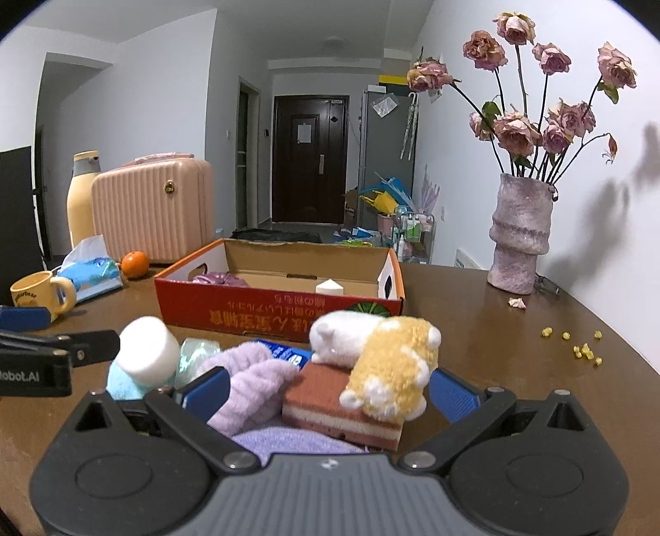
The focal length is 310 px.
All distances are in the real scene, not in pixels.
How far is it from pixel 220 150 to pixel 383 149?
1.684 m

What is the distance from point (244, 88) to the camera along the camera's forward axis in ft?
10.215

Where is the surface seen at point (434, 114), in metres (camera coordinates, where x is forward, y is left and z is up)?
(1.963, -0.797, 1.412)

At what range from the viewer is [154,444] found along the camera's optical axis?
0.177 ft

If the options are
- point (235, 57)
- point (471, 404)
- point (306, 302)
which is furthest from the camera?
point (235, 57)

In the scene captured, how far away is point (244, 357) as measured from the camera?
0.786ft

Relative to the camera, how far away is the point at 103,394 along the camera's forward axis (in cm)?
7.0

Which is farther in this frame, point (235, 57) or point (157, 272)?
point (235, 57)

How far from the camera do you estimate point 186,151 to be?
96.76 inches

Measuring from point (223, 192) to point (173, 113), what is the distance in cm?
107.7

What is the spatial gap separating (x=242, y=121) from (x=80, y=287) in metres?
3.831

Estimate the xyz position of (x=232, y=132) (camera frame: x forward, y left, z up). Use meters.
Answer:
(2.986, 1.119, 1.875)

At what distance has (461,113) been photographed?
1396mm

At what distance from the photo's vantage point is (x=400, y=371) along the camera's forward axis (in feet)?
0.653

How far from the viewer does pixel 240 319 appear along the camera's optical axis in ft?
1.228

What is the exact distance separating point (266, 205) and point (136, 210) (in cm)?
437.2

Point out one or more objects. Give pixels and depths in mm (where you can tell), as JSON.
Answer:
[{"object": "brown-pink-white layered sponge", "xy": [342, 416], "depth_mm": 212}, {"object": "blue printed packet", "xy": [286, 353]}]

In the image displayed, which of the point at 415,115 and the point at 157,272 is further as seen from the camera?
the point at 415,115
